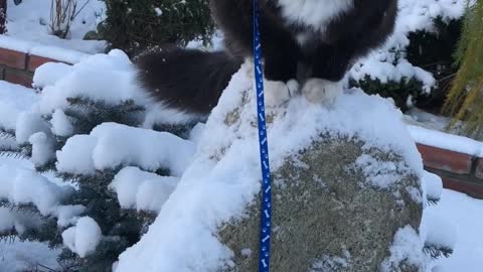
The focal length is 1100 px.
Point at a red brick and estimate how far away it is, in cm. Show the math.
Pixel: (445, 159)
Opposite edges: (418, 149), (470, 166)
Span in pixels = √((470 - 418)² + (166 - 149)²) = 55 px
Real span ≈ 20.0 cm
Depth = focal length × real span / span in pixels = 1100 × 20.0 / 55 = 400.0 cm
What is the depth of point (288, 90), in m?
2.77
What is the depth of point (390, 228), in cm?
255.0
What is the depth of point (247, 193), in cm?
247.2
